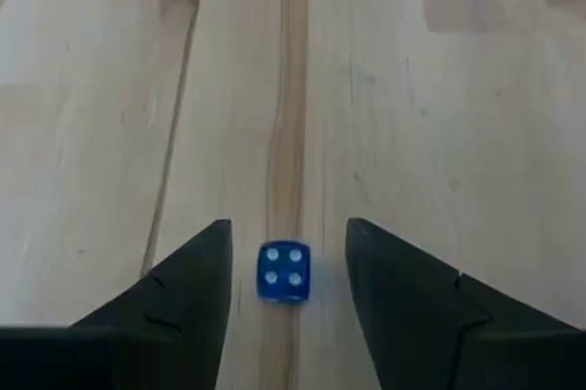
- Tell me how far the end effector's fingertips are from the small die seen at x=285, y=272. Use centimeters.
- 1.3 centimeters
